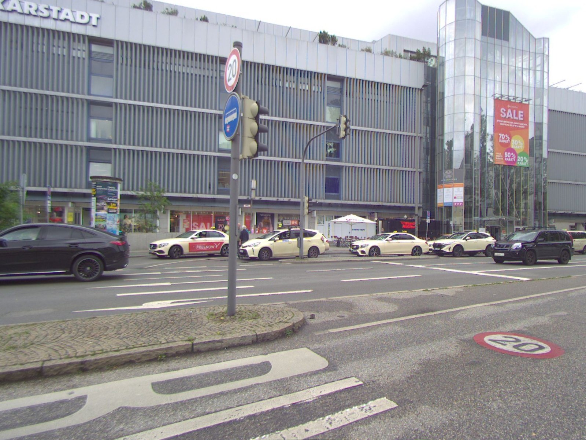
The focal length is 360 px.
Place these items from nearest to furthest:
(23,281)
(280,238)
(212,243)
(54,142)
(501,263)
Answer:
(23,281)
(501,263)
(280,238)
(212,243)
(54,142)

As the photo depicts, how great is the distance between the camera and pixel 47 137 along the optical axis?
31989mm

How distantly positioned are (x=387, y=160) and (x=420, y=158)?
4.37m

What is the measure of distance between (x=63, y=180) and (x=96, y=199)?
1613cm

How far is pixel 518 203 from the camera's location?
127 feet

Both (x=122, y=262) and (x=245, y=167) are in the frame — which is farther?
(x=245, y=167)

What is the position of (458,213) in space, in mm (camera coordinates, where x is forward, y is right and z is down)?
(37670, 17760, -652)

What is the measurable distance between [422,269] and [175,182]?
1106 inches

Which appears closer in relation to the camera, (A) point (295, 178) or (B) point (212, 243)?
(B) point (212, 243)

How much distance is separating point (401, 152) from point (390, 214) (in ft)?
24.4

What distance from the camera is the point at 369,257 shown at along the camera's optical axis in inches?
711

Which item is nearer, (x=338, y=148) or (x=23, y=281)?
(x=23, y=281)

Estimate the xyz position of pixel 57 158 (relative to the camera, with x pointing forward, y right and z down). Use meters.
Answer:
(32.42, -20.24, -5.08)

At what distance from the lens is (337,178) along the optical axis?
39.6 m

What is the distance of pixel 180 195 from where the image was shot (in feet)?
116

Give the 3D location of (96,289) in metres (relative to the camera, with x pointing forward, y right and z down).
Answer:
(8.55, -4.49, 1.53)

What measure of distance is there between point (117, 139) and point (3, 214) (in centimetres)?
1726

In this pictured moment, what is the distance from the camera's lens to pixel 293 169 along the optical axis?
38.2 metres

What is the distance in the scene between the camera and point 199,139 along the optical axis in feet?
116

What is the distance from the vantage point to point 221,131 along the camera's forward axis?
5.40 m

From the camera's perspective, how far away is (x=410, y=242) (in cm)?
2137

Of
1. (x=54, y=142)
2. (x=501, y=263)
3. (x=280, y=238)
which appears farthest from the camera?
(x=54, y=142)

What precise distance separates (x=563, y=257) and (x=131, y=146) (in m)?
33.5
